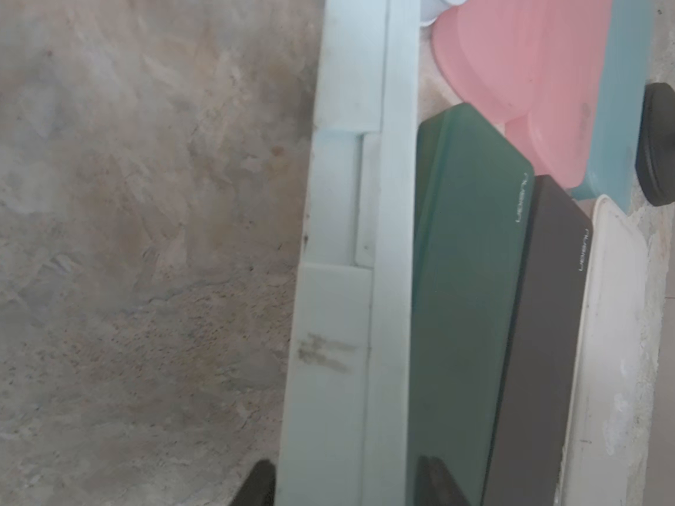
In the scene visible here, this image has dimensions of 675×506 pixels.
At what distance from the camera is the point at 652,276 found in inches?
15.51

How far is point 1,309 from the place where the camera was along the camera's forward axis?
4.31 inches

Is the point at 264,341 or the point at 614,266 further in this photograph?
the point at 614,266

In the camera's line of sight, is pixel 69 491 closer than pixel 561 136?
Yes

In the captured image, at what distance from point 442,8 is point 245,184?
128 millimetres

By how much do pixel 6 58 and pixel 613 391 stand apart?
36.8cm

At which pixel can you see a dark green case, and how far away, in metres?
[465,274], 0.186 metres

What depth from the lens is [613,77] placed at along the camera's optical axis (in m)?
0.32

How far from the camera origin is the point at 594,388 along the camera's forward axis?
0.878 feet

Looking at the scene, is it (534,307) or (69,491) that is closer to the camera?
(69,491)

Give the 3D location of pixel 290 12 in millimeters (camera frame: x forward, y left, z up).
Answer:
(160, 19, 92)

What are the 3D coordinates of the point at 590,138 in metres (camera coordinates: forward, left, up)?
(0.287, -0.188, 0.079)

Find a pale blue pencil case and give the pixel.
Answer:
(348, 242)

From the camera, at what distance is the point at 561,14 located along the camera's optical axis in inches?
10.51

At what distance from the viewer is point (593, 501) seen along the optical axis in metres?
0.27

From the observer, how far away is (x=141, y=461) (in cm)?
12.6

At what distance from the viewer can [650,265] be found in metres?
0.39

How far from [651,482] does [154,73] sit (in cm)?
54.8

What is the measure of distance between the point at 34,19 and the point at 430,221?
0.15 m
